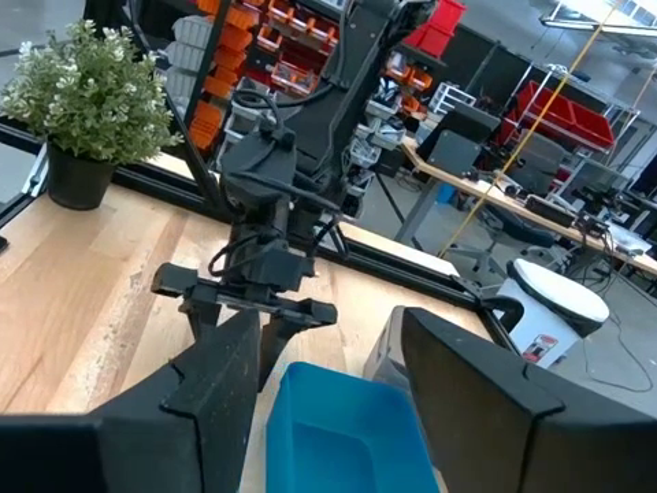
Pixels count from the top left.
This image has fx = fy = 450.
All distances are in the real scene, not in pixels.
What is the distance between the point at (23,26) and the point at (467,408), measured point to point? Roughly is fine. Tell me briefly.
Approximately 475 centimetres.
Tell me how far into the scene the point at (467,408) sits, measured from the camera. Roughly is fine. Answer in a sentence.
It's roughly 8 centimetres from the lens.
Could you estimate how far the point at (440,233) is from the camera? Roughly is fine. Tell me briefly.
Around 369 centimetres.
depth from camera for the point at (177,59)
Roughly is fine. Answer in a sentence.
The camera is 245 centimetres from the point at (177,59).
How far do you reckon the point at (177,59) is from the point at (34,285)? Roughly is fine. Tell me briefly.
Roughly 239 centimetres in a straight line.
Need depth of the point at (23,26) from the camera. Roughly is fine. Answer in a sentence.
The depth is 353 centimetres.
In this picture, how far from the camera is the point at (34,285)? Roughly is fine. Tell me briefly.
Looks like 41 centimetres.
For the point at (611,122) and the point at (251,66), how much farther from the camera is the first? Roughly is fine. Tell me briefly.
Something like 266 centimetres.
